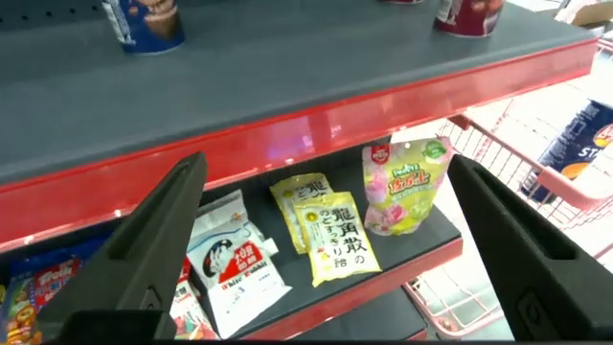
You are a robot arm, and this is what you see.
the spot at column 221, row 295 distance from lens: 53.6 cm.
the spot at column 190, row 50 or the spot at column 375, row 264 in front: The spot at column 190, row 50.
camera-to-spot at column 61, row 136 distance: 22.5 cm.
